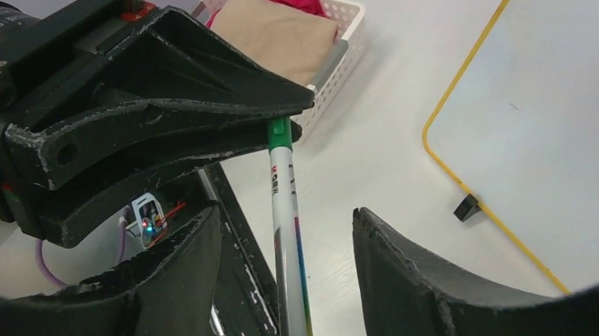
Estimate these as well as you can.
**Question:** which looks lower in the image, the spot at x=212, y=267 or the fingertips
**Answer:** the spot at x=212, y=267

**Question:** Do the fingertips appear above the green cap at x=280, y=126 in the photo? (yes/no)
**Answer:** no

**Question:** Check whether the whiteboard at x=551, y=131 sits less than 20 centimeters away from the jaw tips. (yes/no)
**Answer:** no

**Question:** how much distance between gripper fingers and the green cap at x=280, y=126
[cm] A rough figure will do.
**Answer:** 5 centimeters

